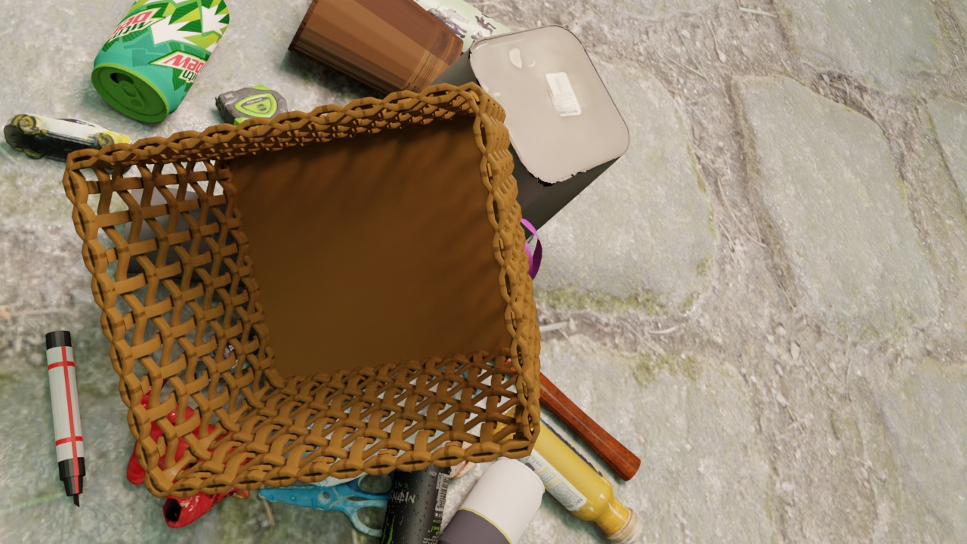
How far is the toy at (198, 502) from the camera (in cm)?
59.7
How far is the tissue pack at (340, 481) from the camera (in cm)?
64.0
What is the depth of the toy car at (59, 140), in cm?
64.5
